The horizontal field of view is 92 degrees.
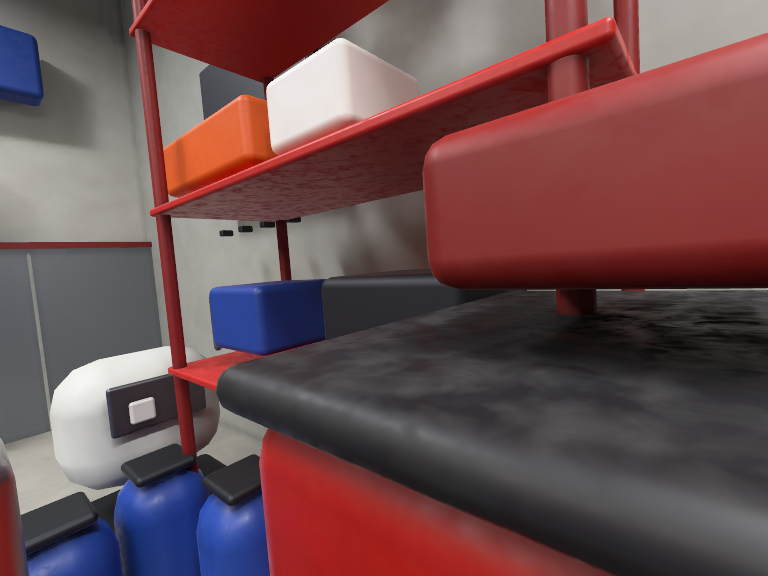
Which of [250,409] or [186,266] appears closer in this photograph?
[250,409]

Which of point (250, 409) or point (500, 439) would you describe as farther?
point (250, 409)

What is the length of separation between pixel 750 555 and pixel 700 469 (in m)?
0.03

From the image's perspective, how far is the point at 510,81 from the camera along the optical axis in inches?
21.35

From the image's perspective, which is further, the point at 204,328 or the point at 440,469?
the point at 204,328

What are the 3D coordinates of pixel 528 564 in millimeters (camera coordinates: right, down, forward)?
(76, 146, 196)

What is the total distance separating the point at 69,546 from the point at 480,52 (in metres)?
2.24

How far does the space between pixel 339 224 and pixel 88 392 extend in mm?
1405

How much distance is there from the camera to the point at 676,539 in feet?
0.43

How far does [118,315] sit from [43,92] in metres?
2.12

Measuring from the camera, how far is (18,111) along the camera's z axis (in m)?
3.40

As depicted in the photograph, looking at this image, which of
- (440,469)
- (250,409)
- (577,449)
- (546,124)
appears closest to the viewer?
(577,449)

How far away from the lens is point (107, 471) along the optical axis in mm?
1623

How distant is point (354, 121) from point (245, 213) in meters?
0.83

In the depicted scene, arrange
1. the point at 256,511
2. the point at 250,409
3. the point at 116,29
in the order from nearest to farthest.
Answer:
the point at 250,409 → the point at 256,511 → the point at 116,29

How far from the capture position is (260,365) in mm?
359

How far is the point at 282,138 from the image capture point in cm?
108.8

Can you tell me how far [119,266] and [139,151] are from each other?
1.28 metres

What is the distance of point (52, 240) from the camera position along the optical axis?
3570 mm

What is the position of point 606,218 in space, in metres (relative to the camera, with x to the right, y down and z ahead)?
(0.142, -0.044, 0.237)

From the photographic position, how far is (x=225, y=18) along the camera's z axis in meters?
1.39

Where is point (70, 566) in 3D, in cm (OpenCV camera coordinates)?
(-93.8, 83.3, 111.2)

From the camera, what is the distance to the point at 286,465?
1.096 feet
